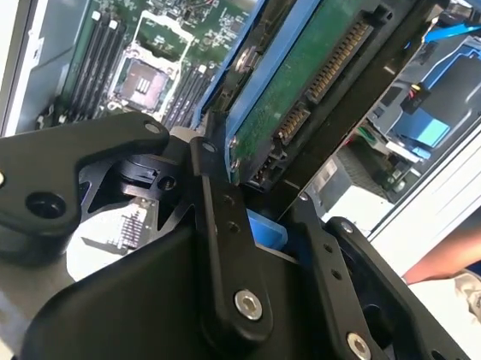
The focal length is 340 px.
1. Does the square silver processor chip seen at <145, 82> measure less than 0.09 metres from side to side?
Yes
